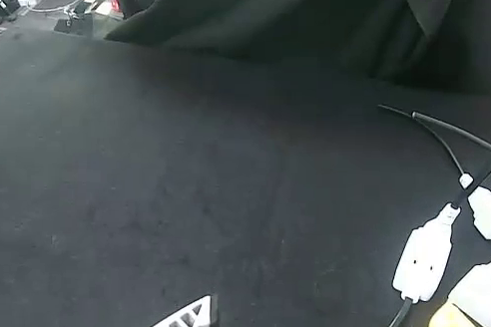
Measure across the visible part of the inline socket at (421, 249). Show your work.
Actual span ≈ 2.9 cm
Edges: (406, 243), (447, 259)
Span in the image = √((447 - 406)² + (259 - 243)²) = 44 px
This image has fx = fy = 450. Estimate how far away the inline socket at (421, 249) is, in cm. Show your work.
Depth = focal length · actual span / span in the image = 450 · 2.9 / 44 = 29.7 cm
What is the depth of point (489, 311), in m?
0.30
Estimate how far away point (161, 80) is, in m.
0.44
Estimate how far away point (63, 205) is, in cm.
36.2
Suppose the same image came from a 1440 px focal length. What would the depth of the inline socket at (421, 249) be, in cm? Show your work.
Depth = focal length · actual span / span in the image = 1440 · 2.9 / 44 = 94.9 cm
